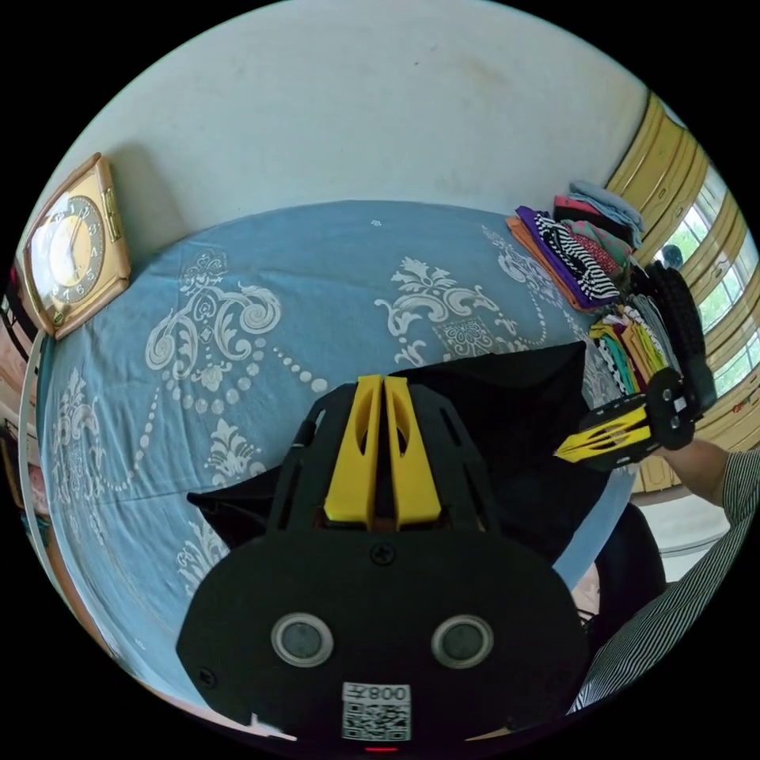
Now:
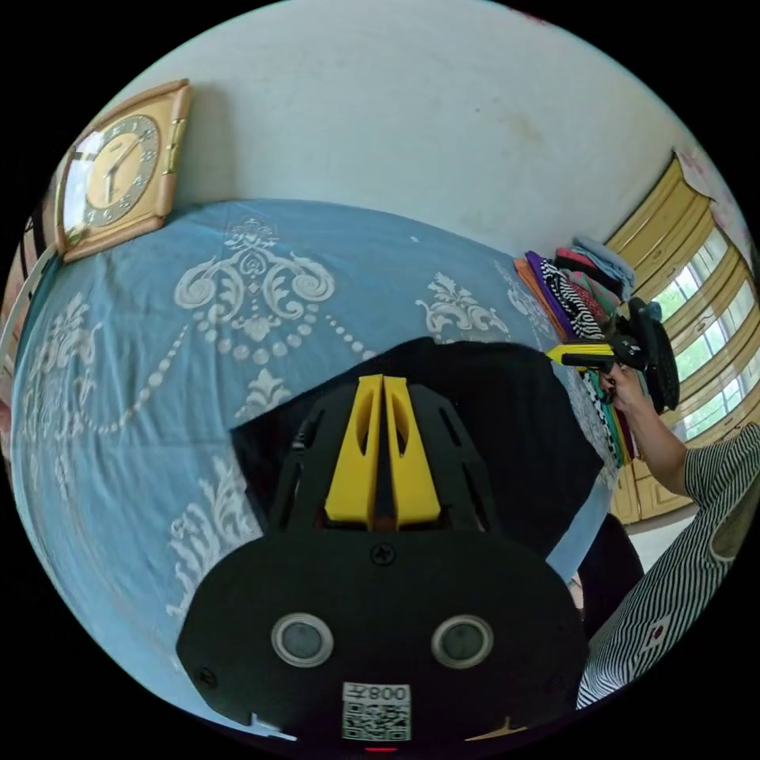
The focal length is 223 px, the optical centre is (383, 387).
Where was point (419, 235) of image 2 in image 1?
[384, 217]
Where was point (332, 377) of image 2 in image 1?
[281, 415]
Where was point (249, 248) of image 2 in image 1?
[201, 289]
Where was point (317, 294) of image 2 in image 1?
[264, 325]
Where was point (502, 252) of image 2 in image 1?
[490, 212]
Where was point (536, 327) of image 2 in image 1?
[536, 294]
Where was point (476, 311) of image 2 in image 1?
[456, 294]
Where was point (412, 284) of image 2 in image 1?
[371, 282]
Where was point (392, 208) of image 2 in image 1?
[351, 195]
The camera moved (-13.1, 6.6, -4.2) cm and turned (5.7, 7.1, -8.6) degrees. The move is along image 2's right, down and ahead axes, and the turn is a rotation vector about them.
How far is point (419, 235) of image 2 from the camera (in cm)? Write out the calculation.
Match in image 1: (384, 217)
Lens distortion: too large to triangulate
Depth ≈ 70.3 cm
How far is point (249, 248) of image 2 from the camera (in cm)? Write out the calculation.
Match in image 1: (201, 289)
Lens distortion: too large to triangulate
Depth ≈ 40.6 cm
